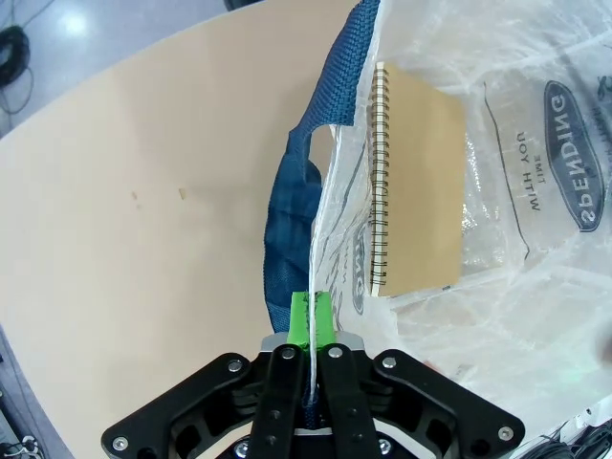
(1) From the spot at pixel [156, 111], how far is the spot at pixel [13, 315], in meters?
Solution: Approximately 0.365 meters
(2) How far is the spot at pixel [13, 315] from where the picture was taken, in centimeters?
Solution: Approximately 36.8 centimeters
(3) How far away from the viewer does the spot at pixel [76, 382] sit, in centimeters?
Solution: Approximately 37.7 centimeters
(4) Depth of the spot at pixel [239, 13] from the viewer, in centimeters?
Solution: Approximately 34.9 centimeters
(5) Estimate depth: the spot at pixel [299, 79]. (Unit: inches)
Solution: Approximately 14.0 inches
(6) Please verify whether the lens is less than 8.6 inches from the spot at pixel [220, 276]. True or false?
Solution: False
